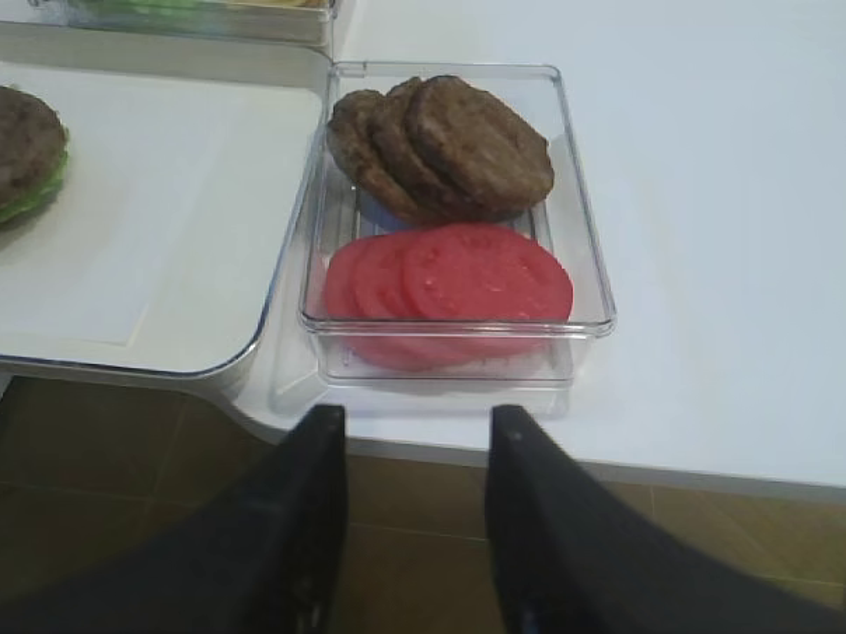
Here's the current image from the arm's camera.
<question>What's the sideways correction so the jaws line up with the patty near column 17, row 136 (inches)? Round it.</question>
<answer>8 inches left</answer>
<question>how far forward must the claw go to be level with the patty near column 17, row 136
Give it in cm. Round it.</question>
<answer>26 centimeters</answer>
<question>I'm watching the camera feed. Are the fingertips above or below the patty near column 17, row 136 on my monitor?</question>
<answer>below</answer>
